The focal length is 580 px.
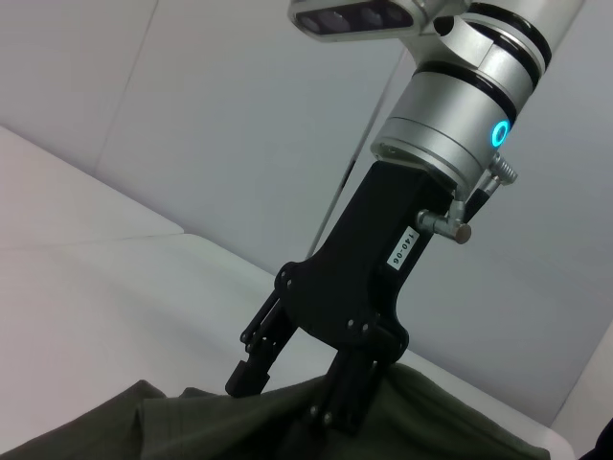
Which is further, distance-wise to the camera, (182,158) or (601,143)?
(182,158)

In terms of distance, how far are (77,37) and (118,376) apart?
670 mm

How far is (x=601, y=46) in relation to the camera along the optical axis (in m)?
0.688

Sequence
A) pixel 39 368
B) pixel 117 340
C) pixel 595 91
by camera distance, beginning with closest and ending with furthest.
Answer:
pixel 39 368 < pixel 117 340 < pixel 595 91

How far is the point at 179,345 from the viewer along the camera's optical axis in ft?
1.667

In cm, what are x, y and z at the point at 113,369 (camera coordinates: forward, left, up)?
(42.8, 13.6, -9.9)

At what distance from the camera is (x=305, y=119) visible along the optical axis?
32.11 inches

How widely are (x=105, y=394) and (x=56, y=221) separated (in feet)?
1.099

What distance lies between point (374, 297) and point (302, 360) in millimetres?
319

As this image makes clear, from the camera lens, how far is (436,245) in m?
0.775

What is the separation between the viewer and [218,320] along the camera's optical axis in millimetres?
599

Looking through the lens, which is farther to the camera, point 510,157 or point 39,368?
point 510,157

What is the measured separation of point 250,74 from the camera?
0.835m

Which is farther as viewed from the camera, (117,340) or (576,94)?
(576,94)

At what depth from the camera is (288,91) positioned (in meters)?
0.819

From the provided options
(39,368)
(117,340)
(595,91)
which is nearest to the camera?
(39,368)

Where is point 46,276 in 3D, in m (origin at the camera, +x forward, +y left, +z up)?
(0.527, 0.227, -0.039)

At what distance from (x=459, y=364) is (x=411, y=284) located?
0.399ft

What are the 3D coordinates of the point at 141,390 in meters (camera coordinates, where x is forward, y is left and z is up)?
(0.413, 0.111, -0.110)

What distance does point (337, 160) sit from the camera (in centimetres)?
80.7

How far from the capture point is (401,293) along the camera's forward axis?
0.794 metres

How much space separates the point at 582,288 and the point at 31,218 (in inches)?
25.75

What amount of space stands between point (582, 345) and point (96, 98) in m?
0.775
